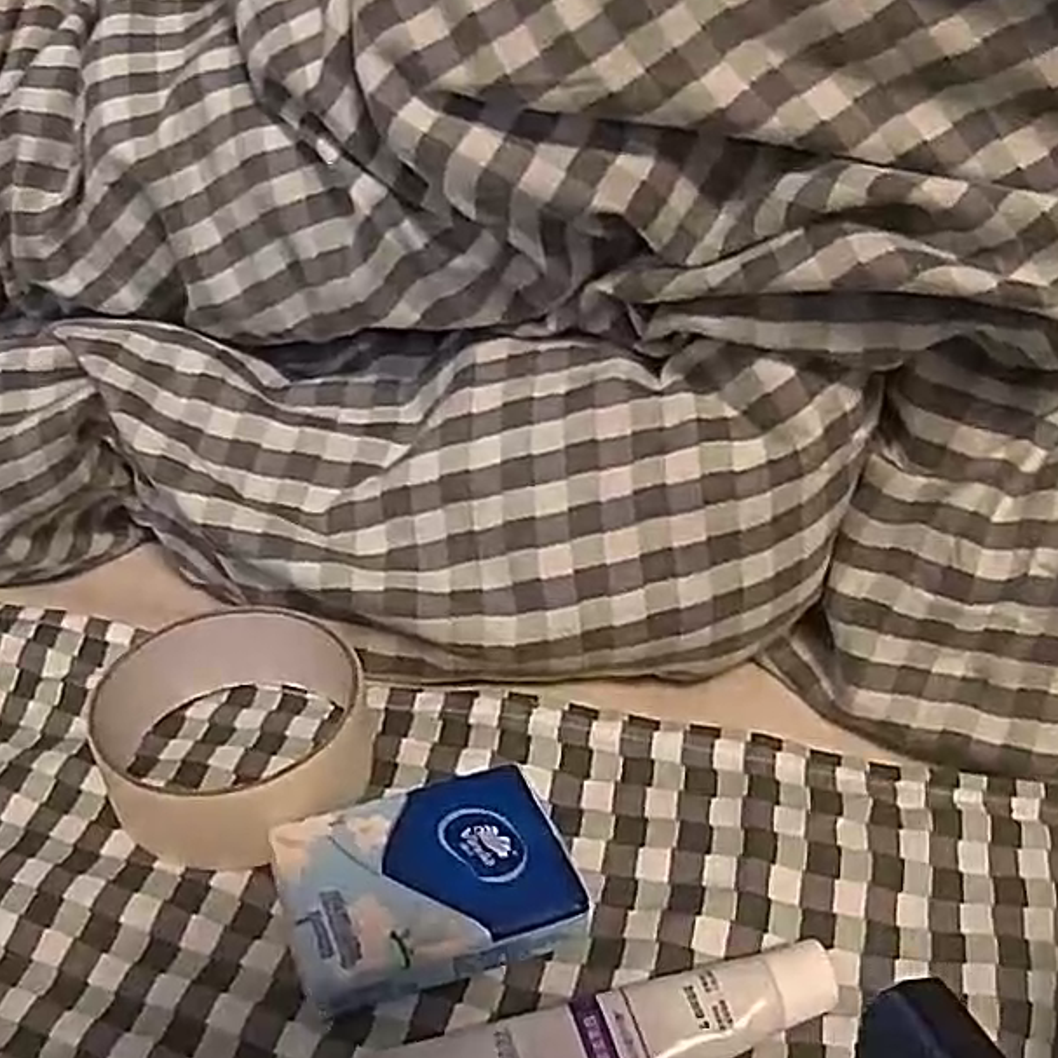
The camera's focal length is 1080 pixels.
is the blue tissue pack thinner than 2 inches across
Yes or no?
no
Is the blue tissue pack or the white tape roll the nearer one?
the blue tissue pack
What's the distance between the white tape roll seen at column 178, row 664 and the blue tissue pack seen at column 431, row 884? Round it. Say it as you would aloud.
five inches
